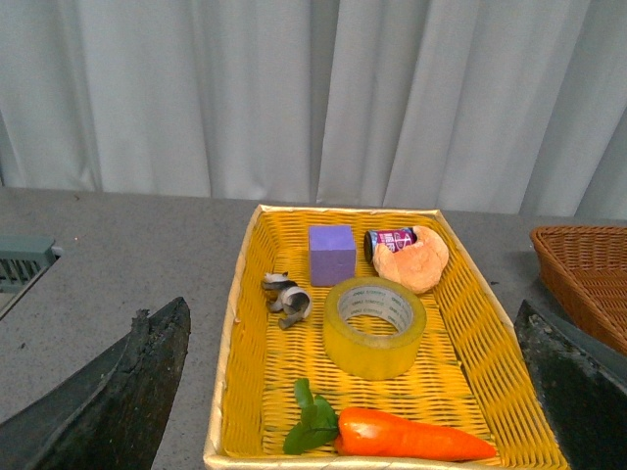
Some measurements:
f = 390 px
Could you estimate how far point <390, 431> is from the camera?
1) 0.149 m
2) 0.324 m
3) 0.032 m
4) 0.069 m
2
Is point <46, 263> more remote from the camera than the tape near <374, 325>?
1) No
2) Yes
2
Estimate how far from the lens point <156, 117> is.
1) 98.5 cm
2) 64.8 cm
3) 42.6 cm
2
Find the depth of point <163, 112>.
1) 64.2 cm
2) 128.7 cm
1
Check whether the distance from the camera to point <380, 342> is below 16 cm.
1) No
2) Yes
1
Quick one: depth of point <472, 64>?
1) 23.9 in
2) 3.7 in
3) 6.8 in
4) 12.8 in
1
